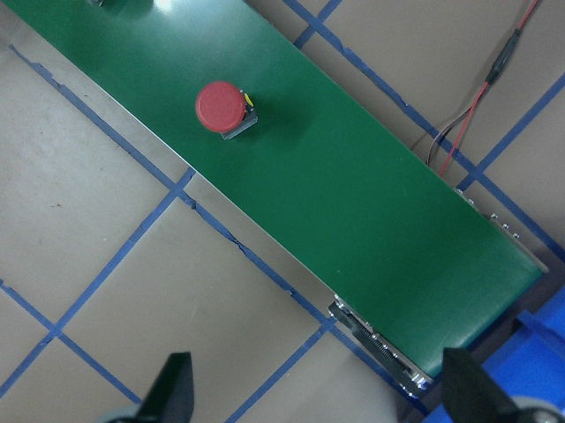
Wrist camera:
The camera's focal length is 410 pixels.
**Suppose the red button at (221, 101) is slid to the right in the camera's view while the gripper stays still. Relative to the gripper, is the red button at (221, 101) moving away from it or toward it?**
Toward it.

**With the camera's leftward direction counted as positive, is the sideways correction the gripper needs to line up with the red button at (221, 101) negative or positive?**
Positive.

